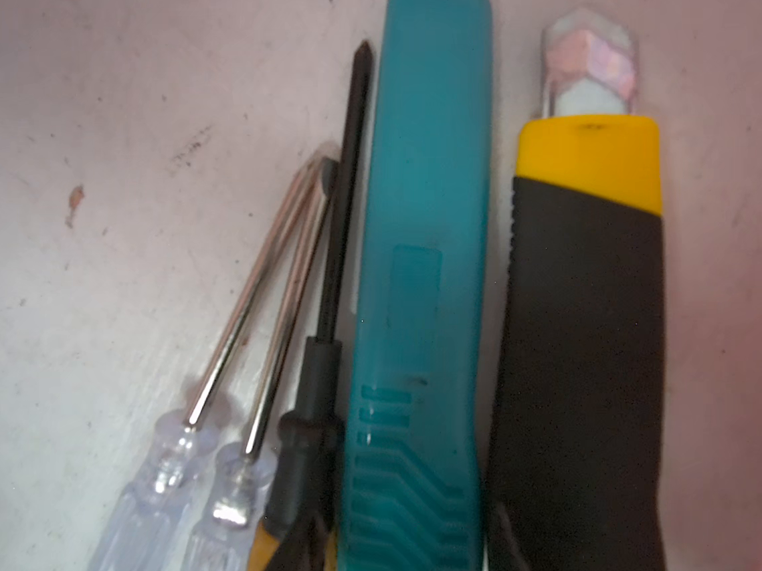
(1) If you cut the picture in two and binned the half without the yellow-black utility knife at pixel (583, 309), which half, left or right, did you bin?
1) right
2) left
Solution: 2
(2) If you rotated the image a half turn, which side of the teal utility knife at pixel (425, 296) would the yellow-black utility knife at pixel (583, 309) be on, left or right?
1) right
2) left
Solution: 2
